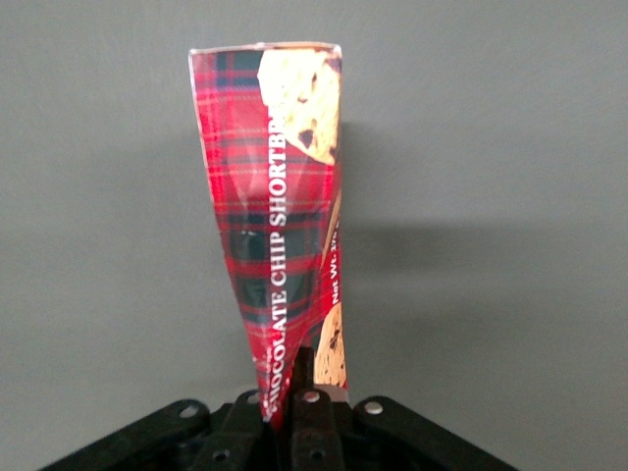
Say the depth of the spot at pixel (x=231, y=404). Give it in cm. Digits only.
11.7
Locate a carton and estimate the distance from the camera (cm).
(x=270, y=216), 9.3cm
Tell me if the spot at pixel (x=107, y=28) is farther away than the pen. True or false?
no pen visible
